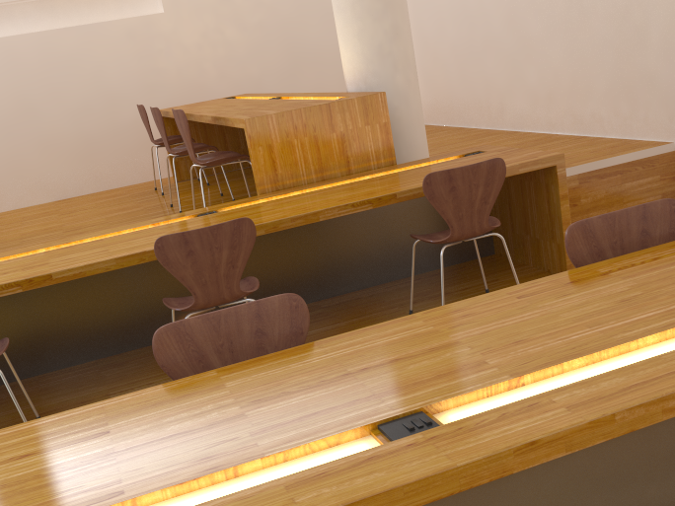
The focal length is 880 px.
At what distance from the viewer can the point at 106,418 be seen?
5.95 feet

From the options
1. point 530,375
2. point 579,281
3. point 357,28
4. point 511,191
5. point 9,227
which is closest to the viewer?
point 530,375

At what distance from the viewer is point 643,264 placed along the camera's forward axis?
219 cm

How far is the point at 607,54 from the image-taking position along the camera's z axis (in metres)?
5.62

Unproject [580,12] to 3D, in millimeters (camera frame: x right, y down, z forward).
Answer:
(1599, -1579, 5790)

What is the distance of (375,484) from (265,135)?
3.23 metres

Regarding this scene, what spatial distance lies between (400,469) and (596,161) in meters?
4.00

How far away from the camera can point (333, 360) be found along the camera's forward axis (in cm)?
191

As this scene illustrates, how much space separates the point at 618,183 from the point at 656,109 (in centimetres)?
57

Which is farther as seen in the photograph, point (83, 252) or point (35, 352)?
point (35, 352)

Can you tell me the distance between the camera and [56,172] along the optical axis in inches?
299

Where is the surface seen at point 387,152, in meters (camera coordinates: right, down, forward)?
(0.26, -0.53, 4.62)

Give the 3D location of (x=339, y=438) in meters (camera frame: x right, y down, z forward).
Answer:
(0.00, 0.33, 1.55)

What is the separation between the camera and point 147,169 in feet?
25.7

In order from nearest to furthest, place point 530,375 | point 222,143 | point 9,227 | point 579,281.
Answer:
1. point 530,375
2. point 579,281
3. point 9,227
4. point 222,143

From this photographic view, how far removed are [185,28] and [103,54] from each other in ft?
2.42

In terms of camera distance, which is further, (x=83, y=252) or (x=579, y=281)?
(x=83, y=252)

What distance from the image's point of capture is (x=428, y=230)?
471 cm

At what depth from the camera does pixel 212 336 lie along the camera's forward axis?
2.13 m

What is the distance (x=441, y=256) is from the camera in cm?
371

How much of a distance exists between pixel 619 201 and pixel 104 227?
3.25 m

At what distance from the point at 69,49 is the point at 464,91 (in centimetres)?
335
